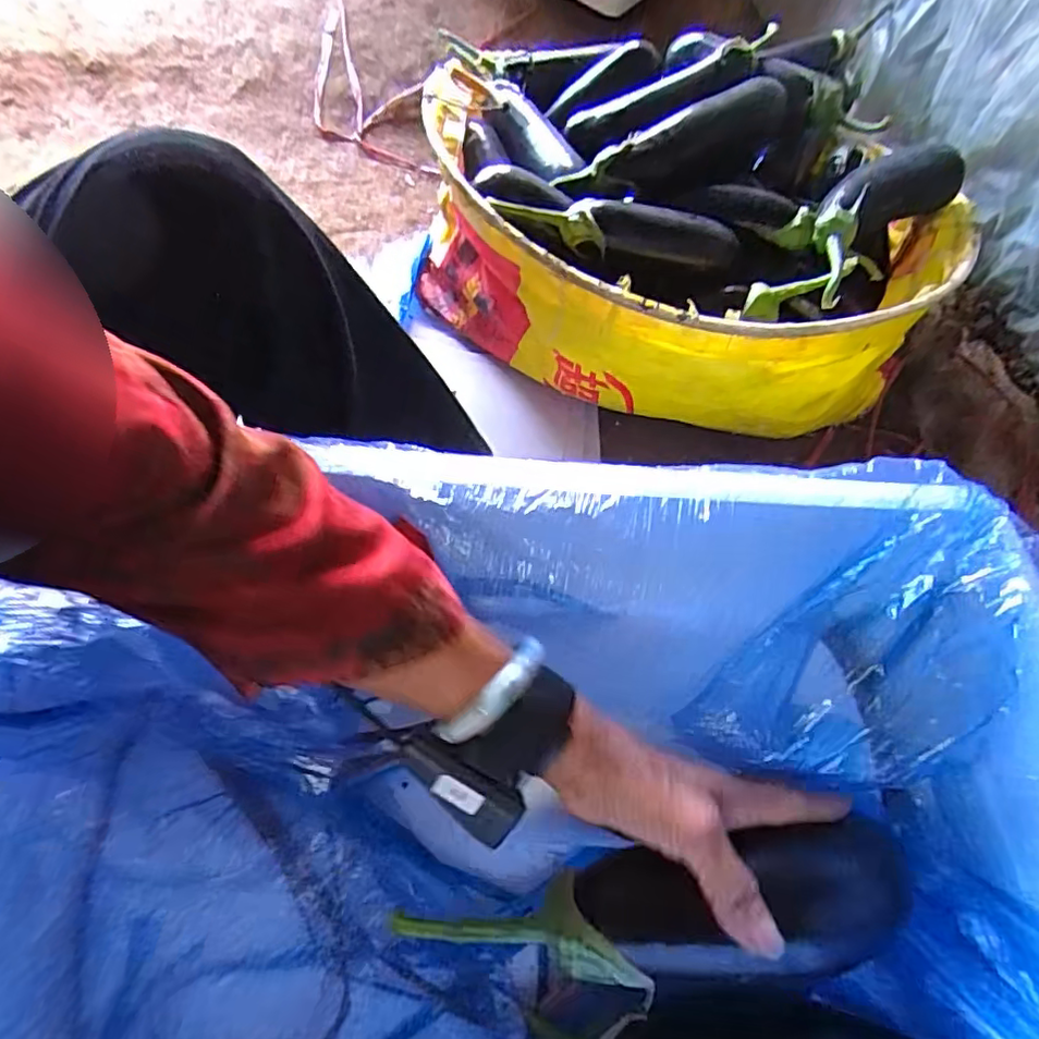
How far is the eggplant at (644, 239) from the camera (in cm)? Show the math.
Opposite edges: (569, 222), (740, 246)
True span ~ 17.7 cm
Span in the image = sqrt((740 - 569)**2 + (246 - 222)**2) = 173 px
Focal length ~ 650 px
Distance = focal length * true span / span in the image = 650 * 17.7 / 173 = 66.5 cm
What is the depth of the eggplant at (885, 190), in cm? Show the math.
Opposite edges: (823, 207), (963, 160)
True span ~ 15.6 cm
Span in the image = sqrt((963 - 823)**2 + (207 - 160)**2) = 148 px
Distance = focal length * true span / span in the image = 650 * 15.6 / 148 = 68.5 cm
